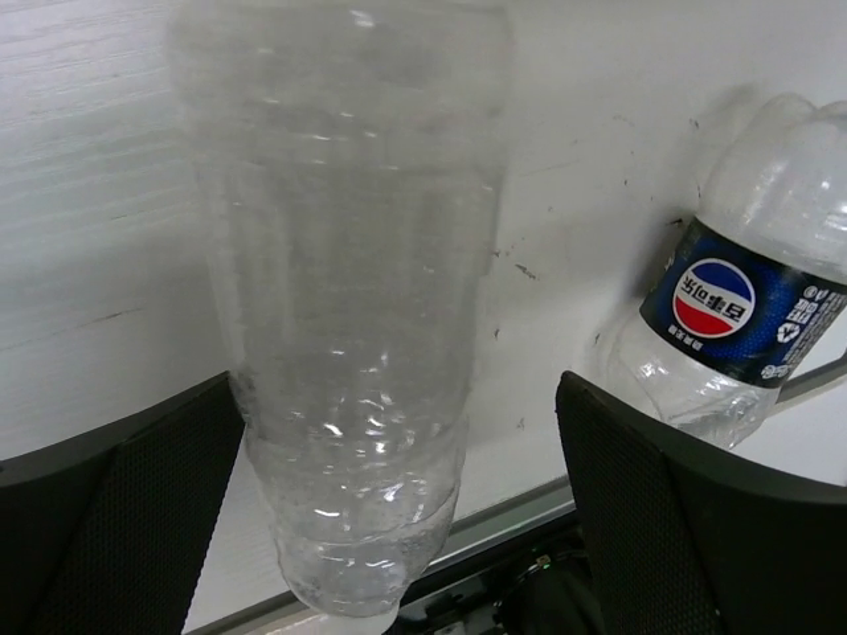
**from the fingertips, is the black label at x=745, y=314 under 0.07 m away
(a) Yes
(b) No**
(b) No

